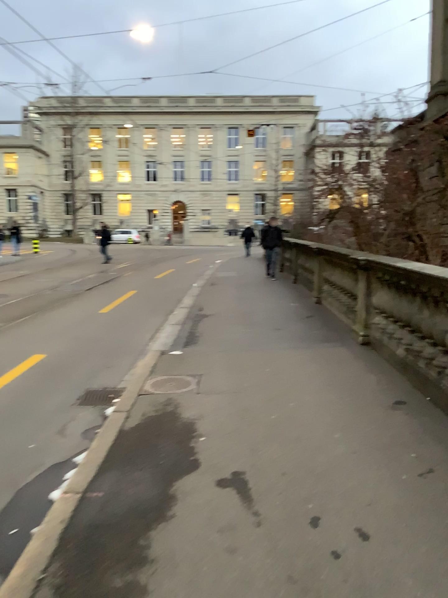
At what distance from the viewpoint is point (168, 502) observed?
8.89 feet

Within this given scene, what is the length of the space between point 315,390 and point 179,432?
1397mm

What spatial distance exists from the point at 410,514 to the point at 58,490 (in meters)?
1.99

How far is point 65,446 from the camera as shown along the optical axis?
11.8 feet

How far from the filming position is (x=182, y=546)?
2334 millimetres

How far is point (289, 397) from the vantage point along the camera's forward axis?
14.0ft

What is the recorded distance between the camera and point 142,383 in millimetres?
4781

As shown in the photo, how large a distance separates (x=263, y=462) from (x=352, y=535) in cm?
85

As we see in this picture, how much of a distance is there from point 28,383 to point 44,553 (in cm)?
284

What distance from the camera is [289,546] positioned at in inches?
91.0

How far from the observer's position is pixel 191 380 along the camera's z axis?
15.6 ft

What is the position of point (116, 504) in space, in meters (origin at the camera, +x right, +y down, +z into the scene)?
(-0.58, 1.16, 2.70)

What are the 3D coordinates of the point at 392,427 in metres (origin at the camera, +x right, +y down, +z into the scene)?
(1.23, 0.98, 3.58)

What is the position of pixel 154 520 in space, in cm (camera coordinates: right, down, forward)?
(-36, 117, 254)

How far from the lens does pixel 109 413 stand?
13.4ft

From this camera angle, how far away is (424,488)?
109 inches
